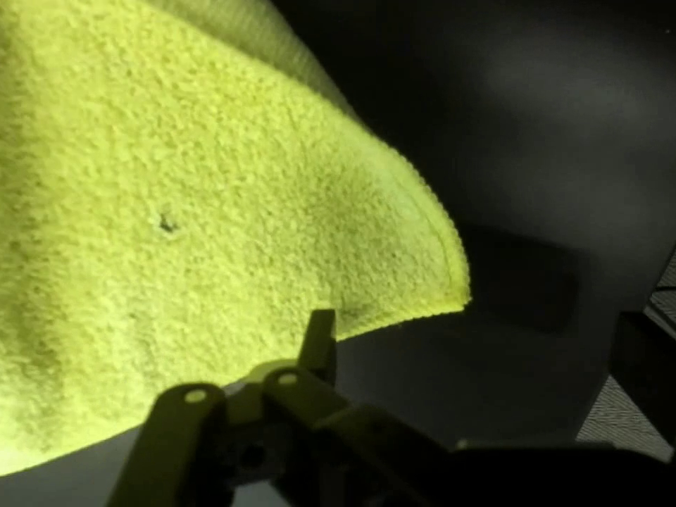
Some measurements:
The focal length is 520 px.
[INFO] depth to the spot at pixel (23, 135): 0.142 meters.
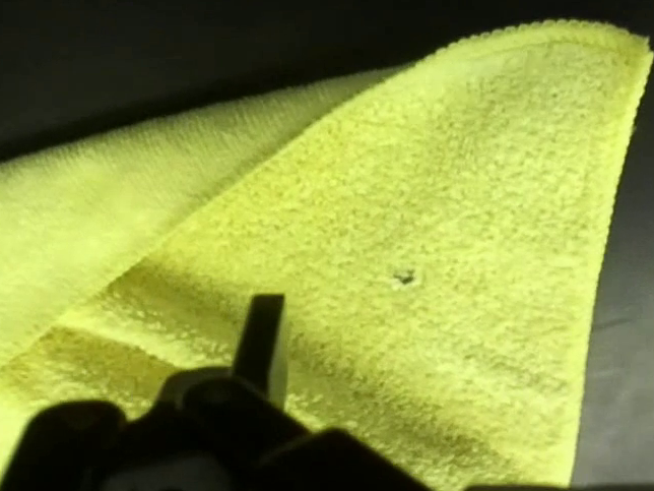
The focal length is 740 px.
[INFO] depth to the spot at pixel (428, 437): 0.229 meters.
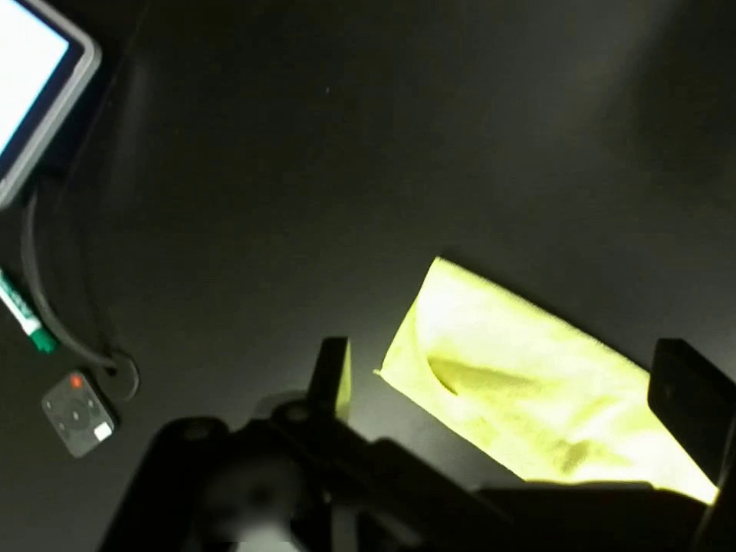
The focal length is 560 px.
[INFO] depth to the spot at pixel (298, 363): 0.558 meters.
